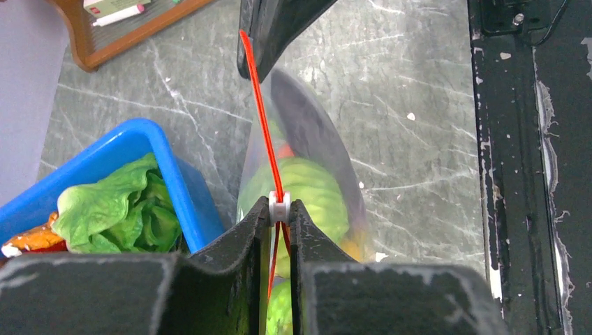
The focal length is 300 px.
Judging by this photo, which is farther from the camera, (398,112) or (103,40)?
(103,40)

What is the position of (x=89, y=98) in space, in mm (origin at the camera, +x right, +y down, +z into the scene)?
(-371, -128, 538)

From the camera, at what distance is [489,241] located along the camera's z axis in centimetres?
32.7

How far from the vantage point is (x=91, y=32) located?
54.9 cm

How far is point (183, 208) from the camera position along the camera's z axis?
11.62 inches

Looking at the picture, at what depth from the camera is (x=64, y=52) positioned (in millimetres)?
582

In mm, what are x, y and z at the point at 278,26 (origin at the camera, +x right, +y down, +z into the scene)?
(-7, -63, 132)

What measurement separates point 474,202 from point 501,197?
0.093 ft

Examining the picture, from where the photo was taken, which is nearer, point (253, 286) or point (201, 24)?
point (253, 286)

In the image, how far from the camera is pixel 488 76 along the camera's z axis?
36.0cm

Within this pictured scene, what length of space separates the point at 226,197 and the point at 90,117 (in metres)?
0.314

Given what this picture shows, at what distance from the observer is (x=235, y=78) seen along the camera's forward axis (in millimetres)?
461

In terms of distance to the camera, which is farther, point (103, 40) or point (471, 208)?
point (103, 40)

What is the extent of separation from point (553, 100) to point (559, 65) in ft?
0.143

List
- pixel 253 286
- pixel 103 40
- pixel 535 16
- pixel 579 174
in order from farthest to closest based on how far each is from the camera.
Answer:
pixel 103 40
pixel 535 16
pixel 579 174
pixel 253 286

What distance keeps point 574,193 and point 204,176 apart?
445 millimetres

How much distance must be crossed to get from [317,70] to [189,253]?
300 millimetres

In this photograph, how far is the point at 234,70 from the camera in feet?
1.525

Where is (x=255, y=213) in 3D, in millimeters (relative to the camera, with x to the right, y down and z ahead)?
(-16, 17, 119)

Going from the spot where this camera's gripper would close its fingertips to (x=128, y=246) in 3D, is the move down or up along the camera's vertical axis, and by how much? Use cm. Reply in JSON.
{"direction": "down", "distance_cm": 5.7}

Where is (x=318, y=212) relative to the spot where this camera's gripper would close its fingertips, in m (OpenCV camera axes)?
(0.021, 0.009, 0.038)

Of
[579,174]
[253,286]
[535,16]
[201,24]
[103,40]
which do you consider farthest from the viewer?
[103,40]

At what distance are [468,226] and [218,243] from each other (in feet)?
1.088

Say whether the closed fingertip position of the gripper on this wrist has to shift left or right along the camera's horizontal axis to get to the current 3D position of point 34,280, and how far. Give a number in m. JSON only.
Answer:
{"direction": "left", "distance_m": 0.023}

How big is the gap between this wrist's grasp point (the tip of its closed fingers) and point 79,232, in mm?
245

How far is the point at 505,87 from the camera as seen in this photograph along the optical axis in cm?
35.3

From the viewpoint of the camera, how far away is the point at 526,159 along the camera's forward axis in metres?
0.332
